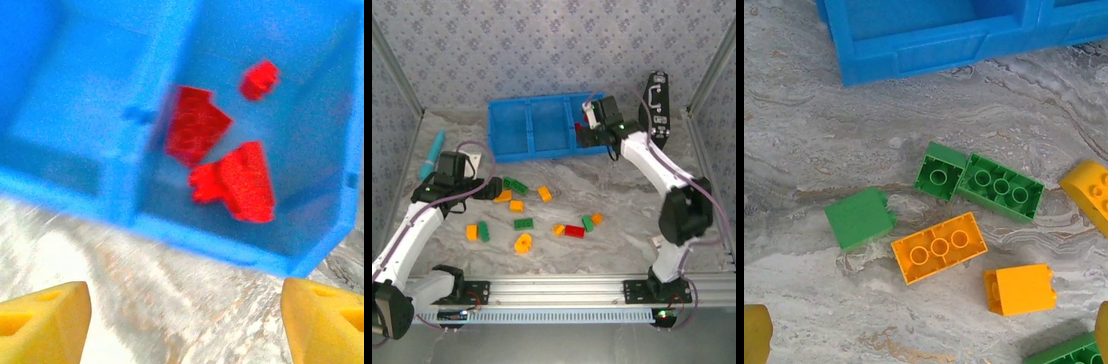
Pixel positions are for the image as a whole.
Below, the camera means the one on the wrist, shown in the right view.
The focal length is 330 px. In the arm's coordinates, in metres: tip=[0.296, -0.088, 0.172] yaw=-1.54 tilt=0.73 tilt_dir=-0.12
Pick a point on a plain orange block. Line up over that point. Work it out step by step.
Plain orange block: pixel (1019, 289)
Where the gripper would land: (904, 302)
Error right in the picture ≈ 0.078 m
Error up in the picture ≈ 0.010 m
Picture right, in the arm's axes = (cos(yaw), sin(yaw)) = (cos(-1.54), sin(-1.54)) = (0.031, -1.000)
Picture up, in the arm's axes = (-sin(yaw), cos(yaw)) = (1.000, 0.031)
Move = error right · picture right + error up · picture up = 0.078 · (0.031, -1.000) + 0.010 · (1.000, 0.031) = (0.012, -0.078) m
Target = tip + move = (0.296, -0.088) + (0.012, -0.078) = (0.308, -0.166) m
Distance to move = √(0.012² + (-0.078)²) = 0.079 m
Lined up already (within 0.02 m)? 0.079 ≥ 0.02, so no
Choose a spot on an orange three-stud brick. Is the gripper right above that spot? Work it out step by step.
Orange three-stud brick: pixel (938, 246)
Where the gripper would land: (904, 302)
Error right in the picture ≈ 0.023 m
Error up in the picture ≈ 0.040 m
Picture right, in the arm's axes = (cos(yaw), sin(yaw)) = (cos(-1.54), sin(-1.54)) = (0.031, -1.000)
Picture up, in the arm's axes = (-sin(yaw), cos(yaw)) = (1.000, 0.031)
Move = error right · picture right + error up · picture up = 0.023 · (0.031, -1.000) + 0.040 · (1.000, 0.031) = (0.041, -0.022) m
Target = tip + move = (0.296, -0.088) + (0.041, -0.022) = (0.337, -0.110) m
Distance to move = √(0.041² + (-0.022)²) = 0.047 m
Lined up (within 0.02 m)? 0.047 ≥ 0.02, so no
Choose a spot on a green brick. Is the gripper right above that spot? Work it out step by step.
Green brick: pixel (859, 219)
Where the gripper would land: (904, 302)
Error right in the picture ≈ -0.032 m
Error up in the picture ≈ 0.056 m
Picture right, in the arm's axes = (cos(yaw), sin(yaw)) = (cos(-1.54), sin(-1.54)) = (0.031, -1.000)
Picture up, in the arm's axes = (-sin(yaw), cos(yaw)) = (1.000, 0.031)
Move = error right · picture right + error up · picture up = -0.032 · (0.031, -1.000) + 0.056 · (1.000, 0.031) = (0.055, 0.034) m
Target = tip + move = (0.296, -0.088) + (0.055, 0.034) = (0.351, -0.054) m
Distance to move = √(0.055² + 0.034²) = 0.065 m
Lined up (within 0.02 m)? 0.065 ≥ 0.02, so no
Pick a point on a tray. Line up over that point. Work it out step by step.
Tray: pixel (932, 50)
Where the gripper would land: (904, 302)
Error right in the picture ≈ 0.015 m
Error up in the picture ≈ 0.180 m
Picture right, in the arm's axes = (cos(yaw), sin(yaw)) = (cos(-1.54), sin(-1.54)) = (0.031, -1.000)
Picture up, in the arm's axes = (-sin(yaw), cos(yaw)) = (1.000, 0.031)
Move = error right · picture right + error up · picture up = 0.015 · (0.031, -1.000) + 0.180 · (1.000, 0.031) = (0.180, -0.009) m
Target = tip + move = (0.296, -0.088) + (0.180, -0.009) = (0.476, -0.097) m
Distance to move = √(0.180² + (-0.009)²) = 0.180 m
Lined up already (within 0.02 m)? 0.180 ≥ 0.02, so no
